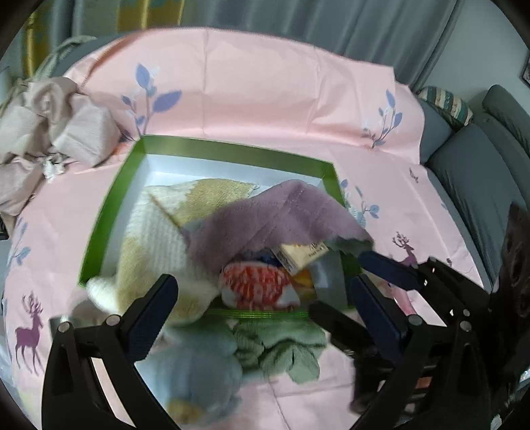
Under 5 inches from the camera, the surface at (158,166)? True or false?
false

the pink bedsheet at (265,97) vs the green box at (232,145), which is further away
Farther: the pink bedsheet

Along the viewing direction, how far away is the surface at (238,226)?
Roughly 7.7 inches from the viewpoint.

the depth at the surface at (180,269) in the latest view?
Close to 6.2 inches.

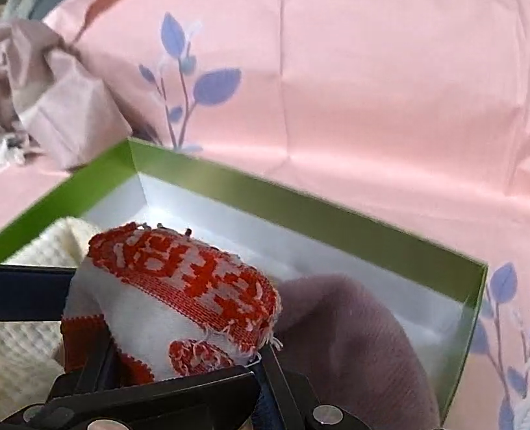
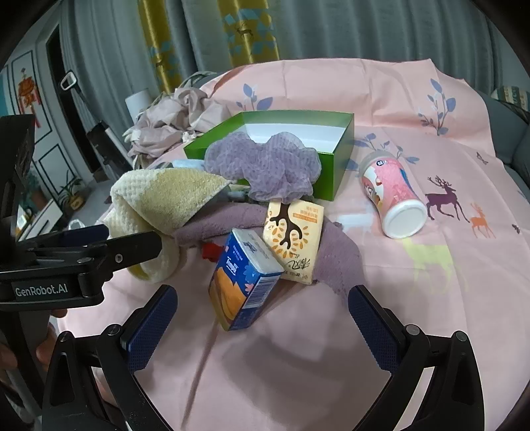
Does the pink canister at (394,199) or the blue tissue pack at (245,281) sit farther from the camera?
It would be the pink canister.

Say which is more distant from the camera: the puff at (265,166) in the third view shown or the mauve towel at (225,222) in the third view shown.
The farther one is the mauve towel.

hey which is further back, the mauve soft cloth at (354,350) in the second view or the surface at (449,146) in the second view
That would be the surface at (449,146) in the second view.

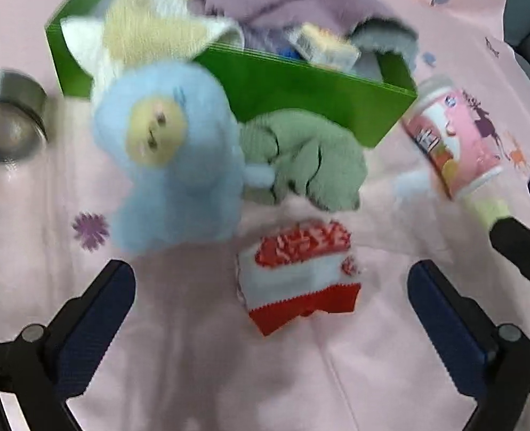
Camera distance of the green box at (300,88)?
The green box at (300,88) sits about 8.1 inches away.

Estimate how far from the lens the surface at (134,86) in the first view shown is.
Its depth is about 10.4 inches.

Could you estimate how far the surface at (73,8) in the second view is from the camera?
Somewhere near 15.2 inches.

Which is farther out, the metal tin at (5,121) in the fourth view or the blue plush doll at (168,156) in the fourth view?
The metal tin.

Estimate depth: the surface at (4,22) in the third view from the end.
Maybe 12.5 inches.

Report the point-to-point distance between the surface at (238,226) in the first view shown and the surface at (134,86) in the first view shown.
Roughly 12.9 inches.

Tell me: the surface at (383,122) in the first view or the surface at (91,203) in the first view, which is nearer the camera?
The nearer one is the surface at (91,203) in the first view.

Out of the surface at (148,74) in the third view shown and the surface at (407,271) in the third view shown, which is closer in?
It looks like the surface at (407,271) in the third view shown is nearer.

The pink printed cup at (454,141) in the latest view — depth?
The pink printed cup at (454,141) in the latest view sits about 9.5 inches away.

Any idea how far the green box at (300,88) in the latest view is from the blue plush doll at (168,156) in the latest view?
Roughly 4.6 inches in a straight line.

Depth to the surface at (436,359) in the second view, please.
8.7 inches from the camera.

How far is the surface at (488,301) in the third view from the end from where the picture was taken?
About 10.1 inches from the camera.

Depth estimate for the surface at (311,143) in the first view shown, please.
16.7 inches or so.

